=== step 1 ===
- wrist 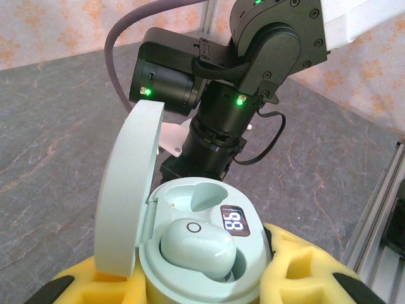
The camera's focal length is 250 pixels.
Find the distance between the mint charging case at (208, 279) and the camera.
66 millimeters.
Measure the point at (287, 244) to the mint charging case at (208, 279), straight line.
26 millimeters.
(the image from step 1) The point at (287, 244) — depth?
74 millimeters.
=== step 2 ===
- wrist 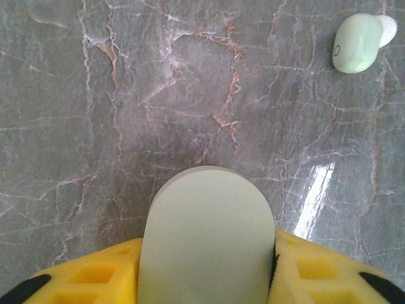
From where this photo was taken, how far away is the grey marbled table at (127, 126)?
95 millimeters.
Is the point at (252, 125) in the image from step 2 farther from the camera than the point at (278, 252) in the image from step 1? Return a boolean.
True
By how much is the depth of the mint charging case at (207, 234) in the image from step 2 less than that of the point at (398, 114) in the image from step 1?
575 millimeters.
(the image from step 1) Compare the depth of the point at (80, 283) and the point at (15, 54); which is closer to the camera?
The point at (80, 283).
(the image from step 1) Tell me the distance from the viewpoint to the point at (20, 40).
529 millimeters.
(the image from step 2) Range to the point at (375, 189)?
106 millimeters.
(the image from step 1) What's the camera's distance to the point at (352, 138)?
575 millimeters.
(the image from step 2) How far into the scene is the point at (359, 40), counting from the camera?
94 millimeters.
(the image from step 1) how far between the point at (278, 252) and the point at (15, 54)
674 millimeters.
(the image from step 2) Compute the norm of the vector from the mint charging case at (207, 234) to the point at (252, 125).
48 millimeters.
